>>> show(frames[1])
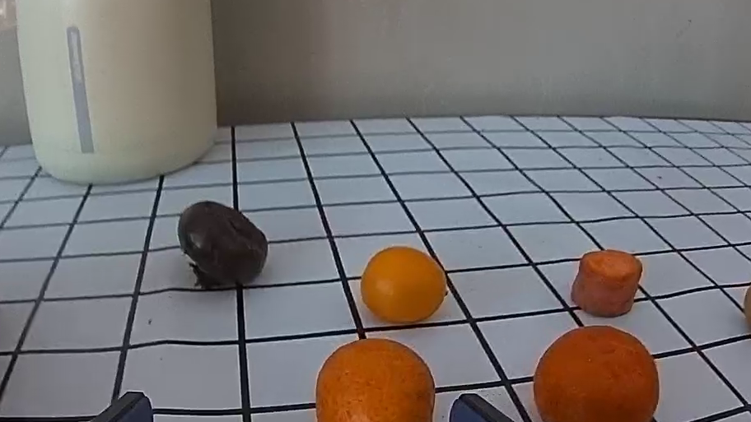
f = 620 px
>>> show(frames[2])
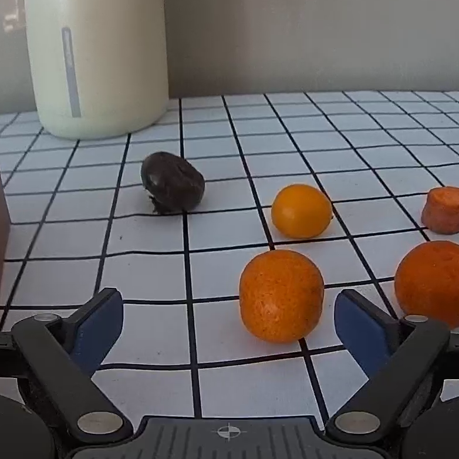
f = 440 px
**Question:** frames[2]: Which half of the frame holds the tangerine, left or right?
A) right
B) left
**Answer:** A

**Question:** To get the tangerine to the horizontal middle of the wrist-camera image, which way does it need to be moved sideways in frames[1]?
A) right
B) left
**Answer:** B

